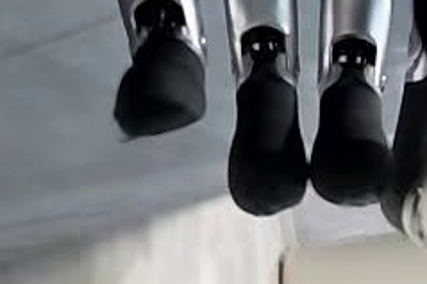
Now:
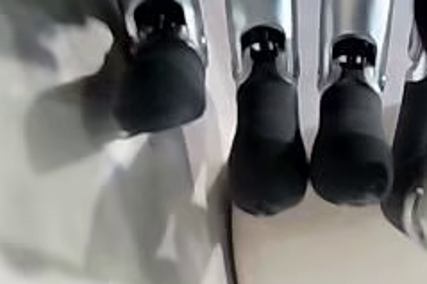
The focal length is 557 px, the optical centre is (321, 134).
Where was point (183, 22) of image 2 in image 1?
on the gripper
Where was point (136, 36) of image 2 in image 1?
on the gripper
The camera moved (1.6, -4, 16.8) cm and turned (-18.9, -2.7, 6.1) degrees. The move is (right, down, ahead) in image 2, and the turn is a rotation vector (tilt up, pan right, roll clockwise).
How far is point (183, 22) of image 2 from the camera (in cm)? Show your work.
Same point in image 1: it moves with the camera, so can't triangulate
Estimated depth ≈ 12.3 cm
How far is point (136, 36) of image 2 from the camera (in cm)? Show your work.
Same point in image 1: it moves with the camera, so can't triangulate
Estimated depth ≈ 12.0 cm
